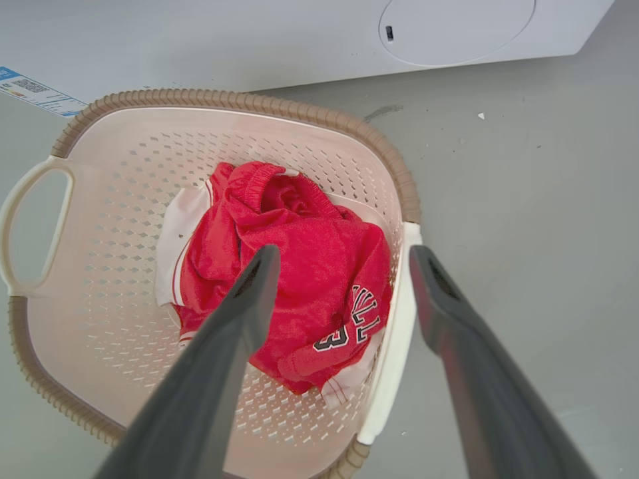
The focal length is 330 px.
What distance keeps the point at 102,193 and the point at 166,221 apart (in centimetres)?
6.8

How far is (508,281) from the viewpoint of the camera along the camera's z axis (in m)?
0.30

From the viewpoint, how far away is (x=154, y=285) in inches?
15.02

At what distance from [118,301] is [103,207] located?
0.326ft

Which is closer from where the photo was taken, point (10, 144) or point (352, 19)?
point (352, 19)

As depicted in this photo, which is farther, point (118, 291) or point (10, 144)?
point (10, 144)

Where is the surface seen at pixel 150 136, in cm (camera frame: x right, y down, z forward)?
(-16.3, -10.0, 32.3)

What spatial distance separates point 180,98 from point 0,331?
48.1 centimetres

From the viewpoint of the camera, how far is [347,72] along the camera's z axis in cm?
34.4

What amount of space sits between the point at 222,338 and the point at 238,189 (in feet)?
0.82

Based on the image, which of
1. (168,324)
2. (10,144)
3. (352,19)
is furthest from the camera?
(10,144)

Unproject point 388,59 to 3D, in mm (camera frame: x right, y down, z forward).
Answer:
(68, -179, 320)

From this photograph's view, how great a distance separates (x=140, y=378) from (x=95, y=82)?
332 mm

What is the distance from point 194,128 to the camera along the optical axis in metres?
0.30

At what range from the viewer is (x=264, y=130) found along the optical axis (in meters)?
0.26

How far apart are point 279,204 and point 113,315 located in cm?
20.8

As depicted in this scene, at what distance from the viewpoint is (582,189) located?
11.30 inches

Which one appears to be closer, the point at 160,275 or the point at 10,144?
the point at 160,275

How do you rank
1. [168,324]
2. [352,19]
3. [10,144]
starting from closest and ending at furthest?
1. [352,19]
2. [168,324]
3. [10,144]

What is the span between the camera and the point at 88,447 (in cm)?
40.3

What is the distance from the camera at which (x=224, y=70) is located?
0.35 metres

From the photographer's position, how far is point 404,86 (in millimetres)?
348

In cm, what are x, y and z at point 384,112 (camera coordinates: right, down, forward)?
(6.9, -13.8, 35.0)
